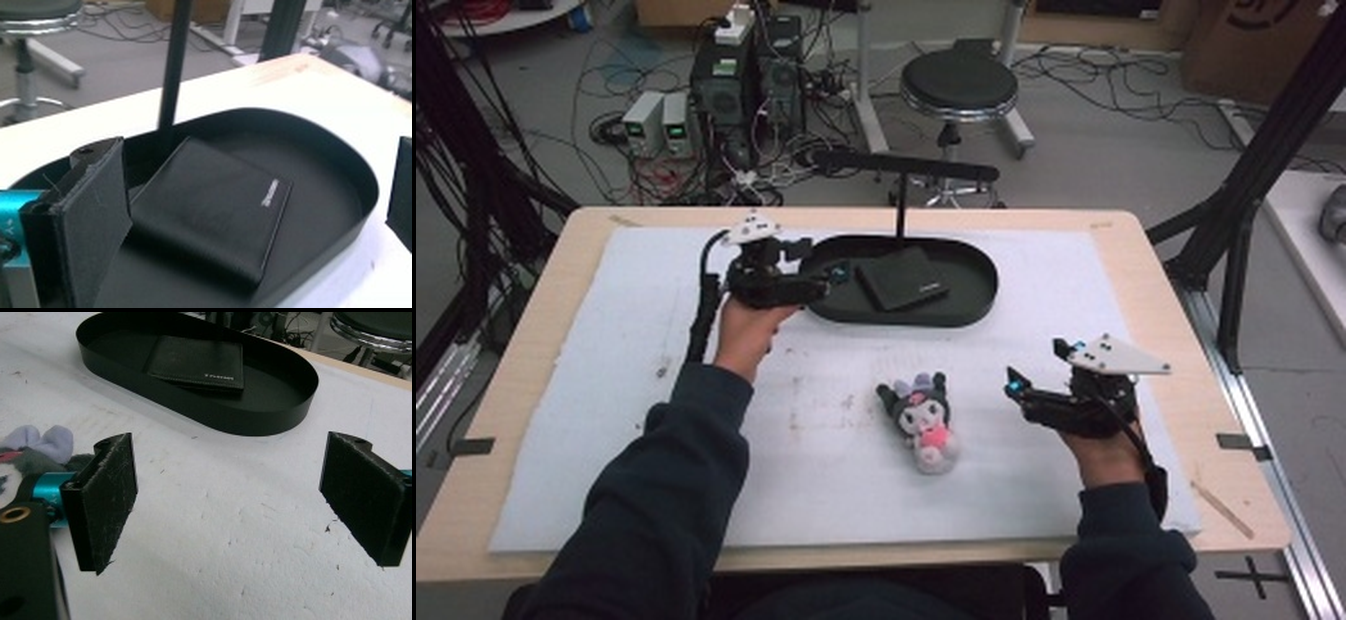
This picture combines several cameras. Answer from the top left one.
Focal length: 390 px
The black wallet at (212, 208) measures 9.5 centimetres across.
